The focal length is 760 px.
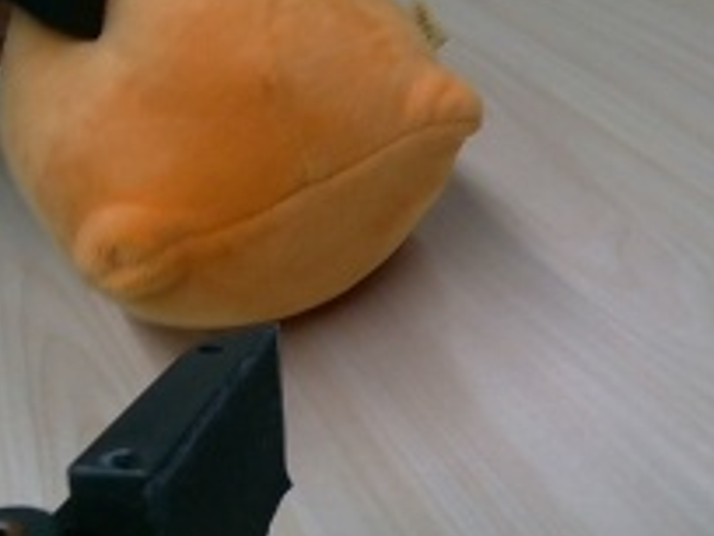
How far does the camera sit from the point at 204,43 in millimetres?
189

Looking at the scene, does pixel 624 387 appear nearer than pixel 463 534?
No

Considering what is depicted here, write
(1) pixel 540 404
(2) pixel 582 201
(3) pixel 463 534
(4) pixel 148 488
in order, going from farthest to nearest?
(2) pixel 582 201 > (1) pixel 540 404 > (3) pixel 463 534 > (4) pixel 148 488

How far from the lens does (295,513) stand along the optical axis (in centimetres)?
19.2

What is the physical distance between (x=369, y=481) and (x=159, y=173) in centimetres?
9.3

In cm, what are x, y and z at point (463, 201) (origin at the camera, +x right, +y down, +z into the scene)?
(4.0, -2.5, 28.2)

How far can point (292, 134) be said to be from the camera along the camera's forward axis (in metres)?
0.19

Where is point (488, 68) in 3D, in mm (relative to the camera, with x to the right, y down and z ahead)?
(63, -94, 360)

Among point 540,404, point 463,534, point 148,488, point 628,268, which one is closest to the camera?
point 148,488

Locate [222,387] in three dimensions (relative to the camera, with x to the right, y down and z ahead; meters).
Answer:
(-0.014, 0.013, 0.084)

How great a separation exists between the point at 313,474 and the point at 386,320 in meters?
0.06

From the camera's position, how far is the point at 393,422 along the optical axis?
20.9cm

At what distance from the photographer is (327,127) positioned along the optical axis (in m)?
0.20

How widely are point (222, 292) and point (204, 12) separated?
70mm

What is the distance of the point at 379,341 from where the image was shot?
0.23 m

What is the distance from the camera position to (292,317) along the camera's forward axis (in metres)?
0.25

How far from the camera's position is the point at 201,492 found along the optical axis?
2.94 inches

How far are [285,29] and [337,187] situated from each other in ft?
0.13

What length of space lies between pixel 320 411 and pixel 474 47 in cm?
23.1

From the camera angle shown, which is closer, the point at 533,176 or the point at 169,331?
the point at 169,331

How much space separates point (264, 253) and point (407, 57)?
63 millimetres

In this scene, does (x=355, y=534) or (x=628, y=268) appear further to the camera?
(x=628, y=268)

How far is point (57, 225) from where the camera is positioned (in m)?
0.21
